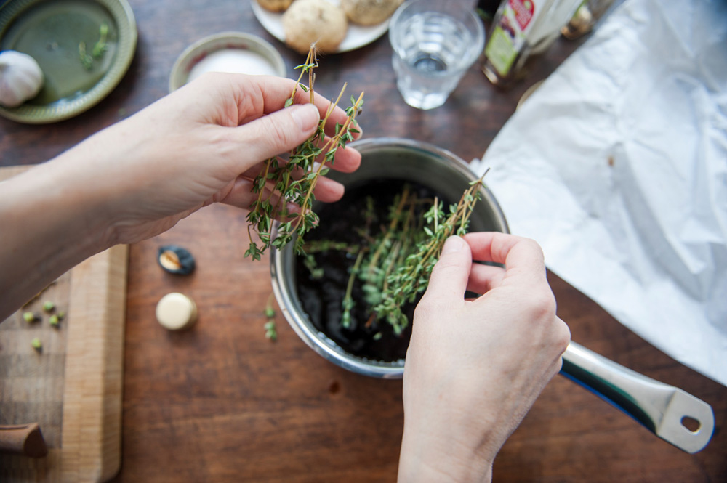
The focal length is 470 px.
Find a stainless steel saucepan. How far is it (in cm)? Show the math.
Position in the image: (488, 215)
Edge pixels: (328, 175), (710, 436)
Apparent size = sqrt((710 - 328)^2 + (436 - 175)^2) = 463 px
Actual size: about 29.5 cm
Depth = focal length * actual size / apparent size = 470 * 29.5 / 463 = 29.9 cm
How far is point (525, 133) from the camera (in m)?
0.413
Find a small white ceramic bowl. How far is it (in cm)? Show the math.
Position in the image: (226, 58)
Edge pixels: (172, 67), (278, 52)
Apparent size = sqrt((278 - 172)^2 + (67 - 52)^2) = 107 px
Actual size: about 9.9 cm
Depth = focal length * actual size / apparent size = 470 * 9.9 / 107 = 43.5 cm
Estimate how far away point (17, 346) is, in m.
0.379
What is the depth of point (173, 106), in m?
0.267
